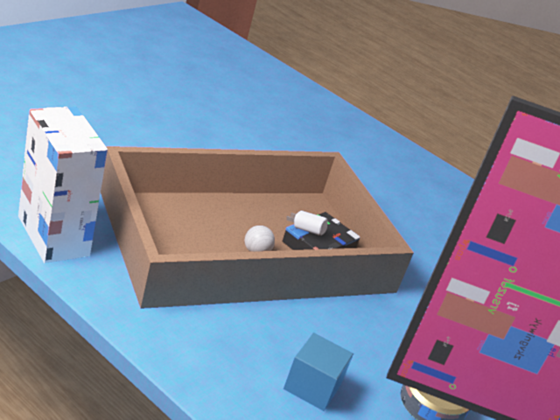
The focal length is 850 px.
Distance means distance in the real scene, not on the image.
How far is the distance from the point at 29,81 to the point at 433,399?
2.887 feet

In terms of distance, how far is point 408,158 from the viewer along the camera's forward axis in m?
1.579

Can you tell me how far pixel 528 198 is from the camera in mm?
750

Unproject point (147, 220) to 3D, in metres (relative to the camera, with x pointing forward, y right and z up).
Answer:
(1.209, -0.189, -0.014)

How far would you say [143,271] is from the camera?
1.045 m

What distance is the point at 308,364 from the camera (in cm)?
97.1

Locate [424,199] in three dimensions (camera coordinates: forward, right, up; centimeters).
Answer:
(146.7, 25.2, 1.7)

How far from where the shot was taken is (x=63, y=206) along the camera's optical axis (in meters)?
1.042

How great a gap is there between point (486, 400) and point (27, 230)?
624 millimetres

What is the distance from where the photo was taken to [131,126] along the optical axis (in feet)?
4.654

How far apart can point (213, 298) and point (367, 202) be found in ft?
0.999

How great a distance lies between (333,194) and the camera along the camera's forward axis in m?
1.359

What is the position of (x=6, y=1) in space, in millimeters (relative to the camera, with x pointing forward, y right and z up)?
(1578, -507, 387)

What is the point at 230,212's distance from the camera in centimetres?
127.8

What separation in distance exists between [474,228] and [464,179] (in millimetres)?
808

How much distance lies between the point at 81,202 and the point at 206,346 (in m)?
0.235

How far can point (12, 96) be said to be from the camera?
140.0 centimetres

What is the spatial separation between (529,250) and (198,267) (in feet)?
1.416
